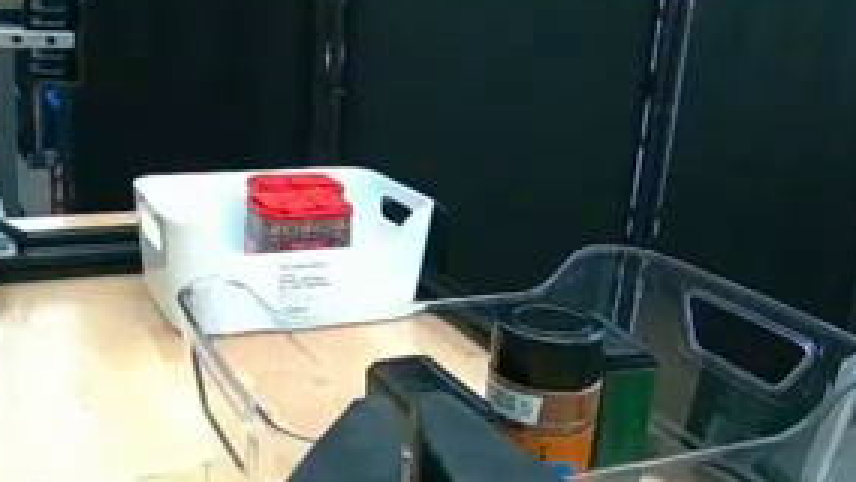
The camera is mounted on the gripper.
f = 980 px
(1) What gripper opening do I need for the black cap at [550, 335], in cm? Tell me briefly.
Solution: The black cap at [550, 335] measures 4.1 centimeters across.
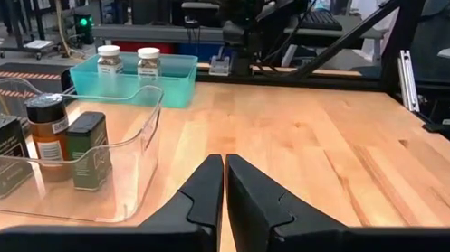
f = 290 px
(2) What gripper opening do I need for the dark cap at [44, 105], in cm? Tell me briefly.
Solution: The dark cap at [44, 105] measures 4.2 centimeters across.
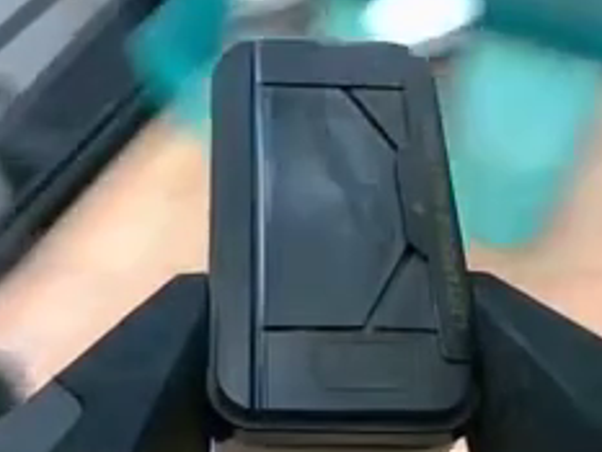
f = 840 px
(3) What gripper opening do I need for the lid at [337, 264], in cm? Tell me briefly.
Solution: The lid at [337, 264] measures 3.0 centimeters across.
